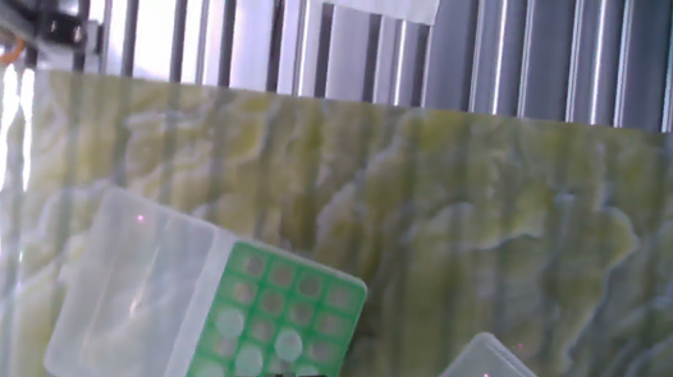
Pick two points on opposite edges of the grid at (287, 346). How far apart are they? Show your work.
Physical size ≈ 8.1 cm
Edge pixels: (207, 319), (340, 365)
Size in pixels = √((340 - 207)² + (365 - 319)²) = 141 px
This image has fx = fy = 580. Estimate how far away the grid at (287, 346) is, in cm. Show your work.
Distance = focal length · physical size / size in pixels = 580 · 8.1 / 141 = 33.3 cm
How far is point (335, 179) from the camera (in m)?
0.470
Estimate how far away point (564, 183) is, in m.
0.468
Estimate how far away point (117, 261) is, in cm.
47.2
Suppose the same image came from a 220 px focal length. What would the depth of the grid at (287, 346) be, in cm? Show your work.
Distance = focal length · physical size / size in pixels = 220 · 8.1 / 141 = 12.6 cm
